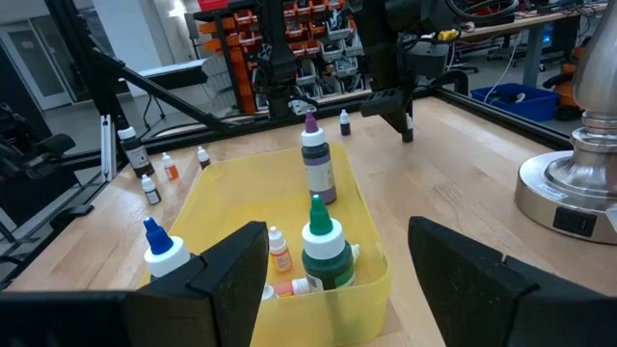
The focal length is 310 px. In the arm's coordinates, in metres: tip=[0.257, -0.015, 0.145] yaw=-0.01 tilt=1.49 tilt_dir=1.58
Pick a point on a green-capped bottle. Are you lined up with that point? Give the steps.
Green-capped bottle: pixel (326, 253)
Going straight down, the gripper lands: below the image
Offset right in the image ≈ -0.013 m
Offset up in the image ≈ 0.066 m
Image right, in the arm's axes = (cos(yaw), sin(yaw)) = (cos(-0.01), sin(-0.01)) = (1.000, -0.010)
Image up, in the arm's axes = (-sin(yaw), cos(yaw)) = (0.010, 1.000)
Move = offset right × image right + offset up × image up = -0.013 × (1.000, -0.010) + 0.066 × (0.010, 1.000) = (-0.012, 0.066) m
Target = tip + move = (0.257, -0.015) + (-0.012, 0.066) = (0.245, 0.051) m
Distance to move = √((-0.012)² + 0.066²) = 0.067 m
Lined up (within 0.02 m)? 0.067 ≥ 0.02, so no
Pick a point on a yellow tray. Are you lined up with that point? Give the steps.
Yellow tray: pixel (252, 188)
Going straight down, the gripper lands: below the image
Offset right in the image ≈ -0.116 m
Offset up in the image ≈ 0.296 m
Image right, in the arm's axes = (cos(yaw), sin(yaw)) = (cos(-0.01), sin(-0.01)) = (1.000, -0.010)
Image up, in the arm's axes = (-sin(yaw), cos(yaw)) = (0.010, 1.000)
Move = offset right × image right + offset up × image up = -0.116 × (1.000, -0.010) + 0.296 × (0.010, 1.000) = (-0.113, 0.297) m
Target = tip + move = (0.257, -0.015) + (-0.113, 0.297) = (0.144, 0.282) m
Distance to move = √((-0.113)² + 0.297²) = 0.318 m
Lined up (within 0.02 m)? 0.318 ≥ 0.02, so no
